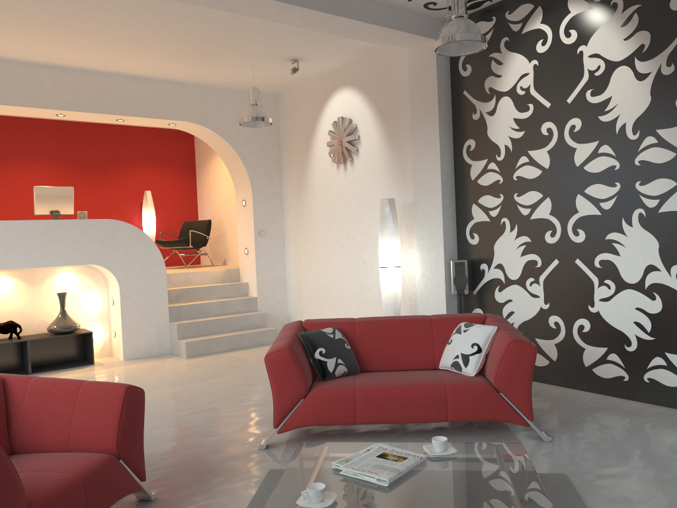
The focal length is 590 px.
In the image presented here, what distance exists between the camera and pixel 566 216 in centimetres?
499

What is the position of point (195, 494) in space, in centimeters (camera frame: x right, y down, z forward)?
(-79, 133, 325)

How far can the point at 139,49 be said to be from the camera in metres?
6.29

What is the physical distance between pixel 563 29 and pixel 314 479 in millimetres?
4191

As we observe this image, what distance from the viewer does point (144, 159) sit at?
34.0ft

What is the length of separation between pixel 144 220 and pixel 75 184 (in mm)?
1227

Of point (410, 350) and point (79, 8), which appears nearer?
point (410, 350)

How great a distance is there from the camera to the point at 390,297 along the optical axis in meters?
6.19

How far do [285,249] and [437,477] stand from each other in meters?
6.18

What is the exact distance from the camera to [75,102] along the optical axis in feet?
22.6

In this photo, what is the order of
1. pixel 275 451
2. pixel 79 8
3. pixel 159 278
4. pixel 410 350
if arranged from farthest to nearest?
pixel 159 278 → pixel 79 8 → pixel 410 350 → pixel 275 451

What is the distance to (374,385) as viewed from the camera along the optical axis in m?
3.88

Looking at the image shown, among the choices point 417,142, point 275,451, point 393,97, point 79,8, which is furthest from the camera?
point 393,97

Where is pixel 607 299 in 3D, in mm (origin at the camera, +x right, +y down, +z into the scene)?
(2177, 366, 4738)

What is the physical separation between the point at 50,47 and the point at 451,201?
14.6ft

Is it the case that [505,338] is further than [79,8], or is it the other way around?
[79,8]

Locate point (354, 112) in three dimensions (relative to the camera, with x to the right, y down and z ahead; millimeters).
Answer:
(198, -1726, 7168)

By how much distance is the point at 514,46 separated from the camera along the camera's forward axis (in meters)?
5.32

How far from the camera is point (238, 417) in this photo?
4.64m

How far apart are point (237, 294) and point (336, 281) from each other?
1.62m

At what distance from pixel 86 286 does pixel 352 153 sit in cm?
372

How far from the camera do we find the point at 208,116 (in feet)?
25.9

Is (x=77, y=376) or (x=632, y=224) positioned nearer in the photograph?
(x=632, y=224)
